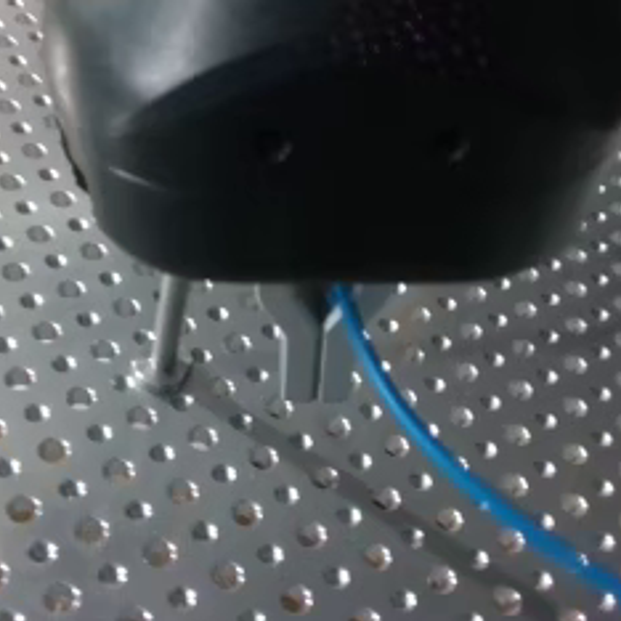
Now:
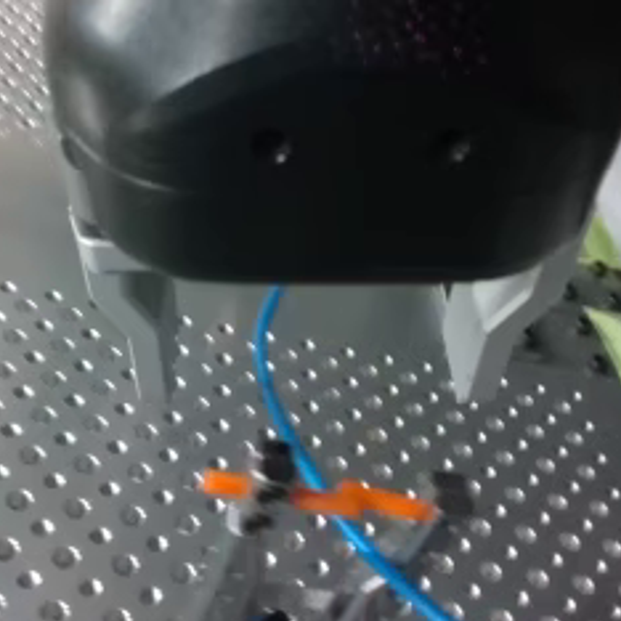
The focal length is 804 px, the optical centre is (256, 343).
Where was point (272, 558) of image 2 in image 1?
hidden
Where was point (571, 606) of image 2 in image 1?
[603, 316]
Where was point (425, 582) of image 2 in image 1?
hidden
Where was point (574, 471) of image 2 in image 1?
out of view
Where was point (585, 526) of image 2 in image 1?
out of view
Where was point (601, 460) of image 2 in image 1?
out of view
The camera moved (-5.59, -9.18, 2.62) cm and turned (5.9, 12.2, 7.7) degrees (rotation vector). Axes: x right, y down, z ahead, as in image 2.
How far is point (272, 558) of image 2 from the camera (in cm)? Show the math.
In image 1: hidden, so can't triangulate
Depth by eye ≈ 29.4 cm
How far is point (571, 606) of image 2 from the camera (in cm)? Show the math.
In image 1: (603, 316)
Lens distortion: small
Without the rotation = (603, 316) rotated by (-5.9, -12.2, -7.7) degrees = (414, 366)
Disparity in y = 366 - 606 = -240 px
Pixels from centre = 366 - 343 = 23 px
Depth = (focal length * move down - pixels from centre * move ahead) / disparity = (804 * (-9.18) - 23 * 2.62) / (-240) = (-7380.72 - 60.26) / (-240) = -7440.98 / (-240) = 31.0 cm
